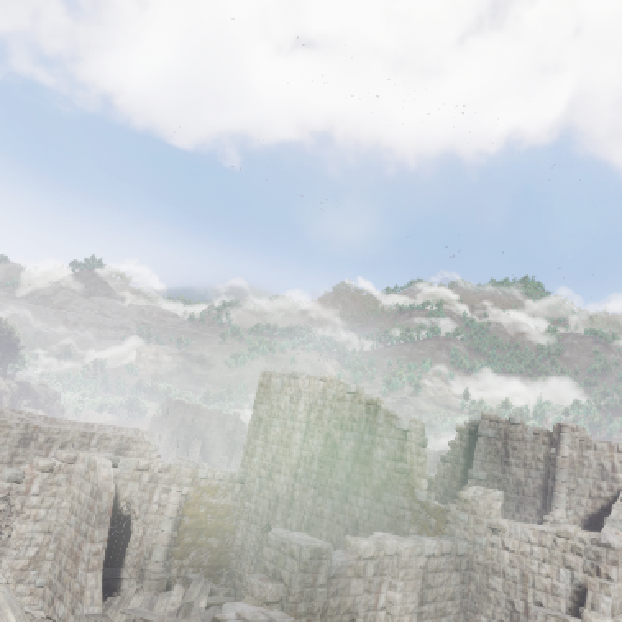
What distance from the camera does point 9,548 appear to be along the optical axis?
74.9ft

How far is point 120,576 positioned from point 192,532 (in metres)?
3.87

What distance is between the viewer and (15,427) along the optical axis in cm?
2629

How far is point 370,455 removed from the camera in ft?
84.6

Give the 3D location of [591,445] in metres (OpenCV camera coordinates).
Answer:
(14.92, 7.22, 27.40)

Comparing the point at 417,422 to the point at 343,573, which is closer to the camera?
the point at 343,573

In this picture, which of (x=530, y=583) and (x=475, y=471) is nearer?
(x=530, y=583)

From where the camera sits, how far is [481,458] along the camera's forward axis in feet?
99.3

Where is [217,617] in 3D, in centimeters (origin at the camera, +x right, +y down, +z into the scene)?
(-124, 423, 758)

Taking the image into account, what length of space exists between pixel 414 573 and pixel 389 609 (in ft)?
4.32

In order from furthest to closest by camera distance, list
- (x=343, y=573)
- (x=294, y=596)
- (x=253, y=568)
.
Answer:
(x=253, y=568), (x=343, y=573), (x=294, y=596)

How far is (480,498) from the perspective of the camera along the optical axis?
21.0 meters

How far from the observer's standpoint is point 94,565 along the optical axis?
21.6 m

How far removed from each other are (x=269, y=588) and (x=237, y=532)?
17806 mm

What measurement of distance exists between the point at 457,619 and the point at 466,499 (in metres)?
4.13

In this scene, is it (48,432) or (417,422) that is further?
(48,432)

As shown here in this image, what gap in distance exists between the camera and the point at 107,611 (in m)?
21.1

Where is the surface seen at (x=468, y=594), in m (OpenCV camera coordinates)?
(6.03, 10.76, 20.18)

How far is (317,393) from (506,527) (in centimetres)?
1185

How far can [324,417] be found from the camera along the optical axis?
28.1 meters

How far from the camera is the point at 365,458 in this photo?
85.1ft

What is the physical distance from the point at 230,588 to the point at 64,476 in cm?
1155

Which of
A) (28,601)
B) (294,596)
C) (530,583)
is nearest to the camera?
(294,596)
